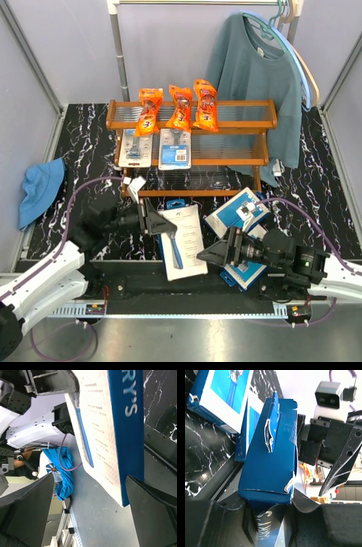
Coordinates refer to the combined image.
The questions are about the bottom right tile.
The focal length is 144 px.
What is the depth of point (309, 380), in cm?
65.4
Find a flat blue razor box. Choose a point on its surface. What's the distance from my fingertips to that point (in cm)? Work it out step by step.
Where the fingertips would meet: pixel (271, 478), depth ≈ 14.9 cm
Flat blue razor box: pixel (268, 454), depth ≈ 10.2 cm
Ahead = object depth − fingertip depth = 10.2 − 14.9 = -4.7 cm
Right of the fingertips ≈ -0.1 cm
Down from the fingertips ≈ -2.3 cm
Total distance = √(ahead² + right² + down²) = √((-4.7)² + (-0.1)² + (-2.3)²) = 5.2 cm
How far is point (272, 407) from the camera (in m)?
0.116
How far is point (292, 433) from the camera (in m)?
0.117
